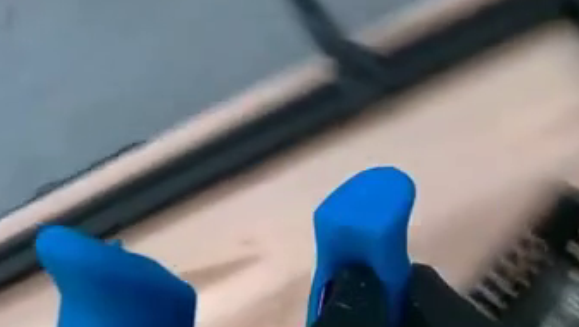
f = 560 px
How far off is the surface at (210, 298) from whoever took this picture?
11.8 in
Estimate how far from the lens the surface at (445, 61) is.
11.1 in
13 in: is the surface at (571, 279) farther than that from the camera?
No
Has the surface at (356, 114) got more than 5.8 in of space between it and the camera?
Yes
